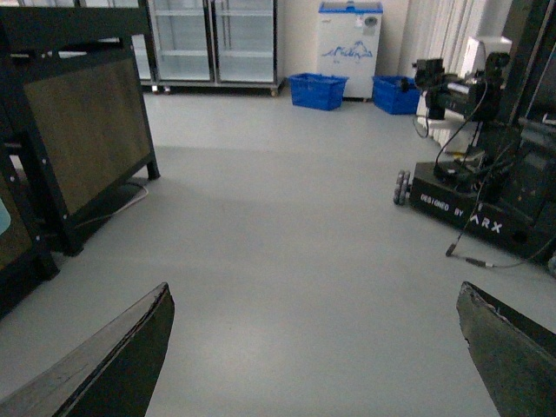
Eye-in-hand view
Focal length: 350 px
Which is nearer to us in this shot, the spot at [134, 327] or the spot at [397, 195]?

the spot at [134, 327]

Distance from the spot at [142, 303] to the spot at [110, 327]?

about 0.4 in

How far away does the spot at [142, 303] sit from the point where this was shot?

about 3.4 in

Judging from the image, how far is the spot at [397, 195] from the spot at [110, 332]?

about 58.6 in

the depth at the spot at [55, 380]?

about 2.5 in

Order the spot at [484, 275] and the spot at [110, 332] by distance to the camera: which is closest?

the spot at [110, 332]

What's the camera depth reading for the spot at [110, 327]?

about 3.0 in

